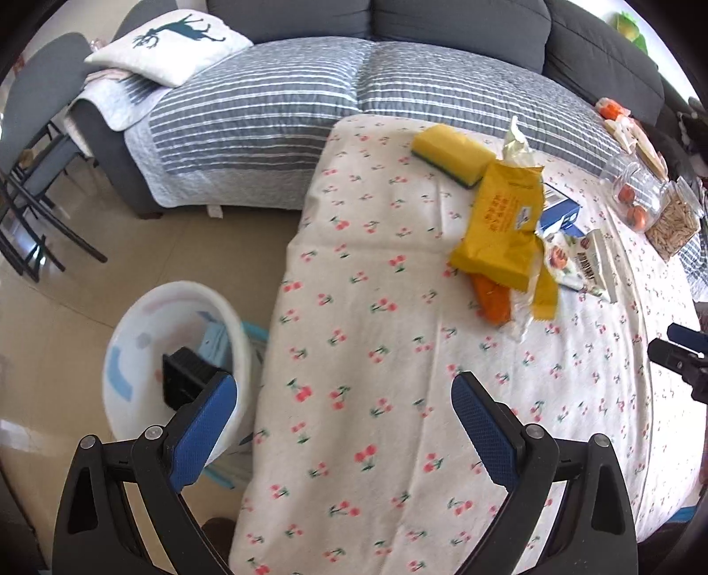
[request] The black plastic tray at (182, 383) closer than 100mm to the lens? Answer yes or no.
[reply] no
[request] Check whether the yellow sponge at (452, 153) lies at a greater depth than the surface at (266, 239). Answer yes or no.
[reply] no
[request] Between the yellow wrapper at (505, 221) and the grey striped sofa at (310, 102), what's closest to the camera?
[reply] yellow wrapper
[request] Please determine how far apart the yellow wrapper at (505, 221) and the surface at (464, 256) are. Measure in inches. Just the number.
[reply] 1.9
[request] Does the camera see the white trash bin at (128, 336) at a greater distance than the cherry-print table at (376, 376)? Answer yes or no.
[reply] yes
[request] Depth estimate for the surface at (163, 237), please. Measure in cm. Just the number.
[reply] 65.9
